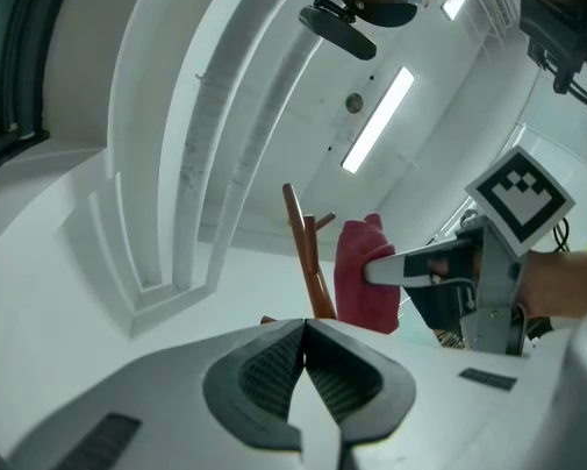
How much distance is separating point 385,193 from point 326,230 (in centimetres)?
125.6

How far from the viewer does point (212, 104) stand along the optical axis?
0.488 meters

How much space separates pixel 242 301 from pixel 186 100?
1277 millimetres

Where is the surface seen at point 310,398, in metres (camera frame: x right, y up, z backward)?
(0.102, -1.050, -0.879)

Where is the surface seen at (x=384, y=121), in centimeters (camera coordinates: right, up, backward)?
(87.3, 110.9, -140.9)

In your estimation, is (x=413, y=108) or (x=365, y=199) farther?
(x=365, y=199)

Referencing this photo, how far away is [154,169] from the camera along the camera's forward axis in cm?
59.3

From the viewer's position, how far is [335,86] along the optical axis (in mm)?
1536

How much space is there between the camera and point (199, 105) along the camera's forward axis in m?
0.482

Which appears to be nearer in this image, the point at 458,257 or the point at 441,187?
the point at 458,257

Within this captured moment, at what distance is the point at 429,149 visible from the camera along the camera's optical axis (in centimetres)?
223.9

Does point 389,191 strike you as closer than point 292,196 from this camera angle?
No

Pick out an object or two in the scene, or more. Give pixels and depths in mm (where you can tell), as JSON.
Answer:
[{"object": "pole", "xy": [307, 251]}, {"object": "cloth", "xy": [364, 269], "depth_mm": 176}]

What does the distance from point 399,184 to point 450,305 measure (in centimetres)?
328.6

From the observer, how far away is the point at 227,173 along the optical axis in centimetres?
197.2

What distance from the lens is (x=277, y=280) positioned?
63.17 inches

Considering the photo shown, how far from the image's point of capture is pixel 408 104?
177.1 cm

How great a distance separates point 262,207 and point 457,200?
9.402ft
